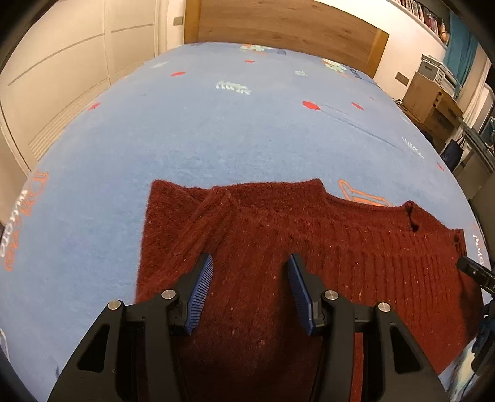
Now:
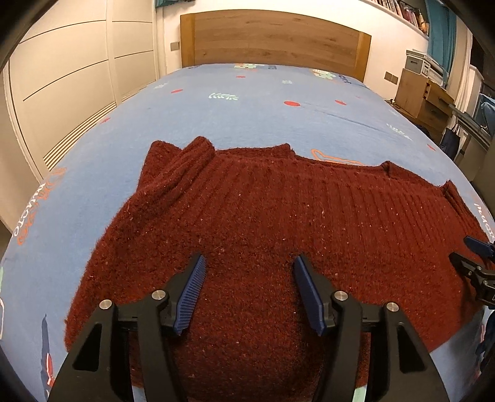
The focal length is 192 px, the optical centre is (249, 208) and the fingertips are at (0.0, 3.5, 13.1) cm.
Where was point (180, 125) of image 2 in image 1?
[180, 125]
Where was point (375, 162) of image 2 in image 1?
[398, 198]
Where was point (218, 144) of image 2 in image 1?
[231, 165]
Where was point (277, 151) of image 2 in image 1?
[308, 191]
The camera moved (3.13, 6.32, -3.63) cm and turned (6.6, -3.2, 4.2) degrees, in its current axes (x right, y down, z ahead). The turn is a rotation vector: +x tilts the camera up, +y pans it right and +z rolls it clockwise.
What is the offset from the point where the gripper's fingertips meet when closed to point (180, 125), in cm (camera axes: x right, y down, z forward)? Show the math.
In image 1: (180, 125)
Lens distortion: too large to triangulate
Estimated depth ≈ 28.9 cm
Right of the camera ≈ -11.7 cm
Down from the camera ≈ -14.1 cm
Offset = (right, down, depth) - fingertips = (-11.7, -14.1, 28.9) - (0.0, 3.5, 13.1) = (-11.7, -17.6, 15.8) cm
Between the fingers? no
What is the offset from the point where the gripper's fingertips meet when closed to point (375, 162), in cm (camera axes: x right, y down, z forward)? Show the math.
In image 1: (398, 198)
Lens distortion: too large to triangulate
Estimated depth ≈ 23.9 cm
Right of the camera ≈ 19.2 cm
Down from the camera ≈ -7.0 cm
Offset = (right, down, depth) - fingertips = (19.2, -7.0, 23.9) - (0.0, 3.5, 13.1) = (19.2, -10.5, 10.8) cm
Between the fingers? no
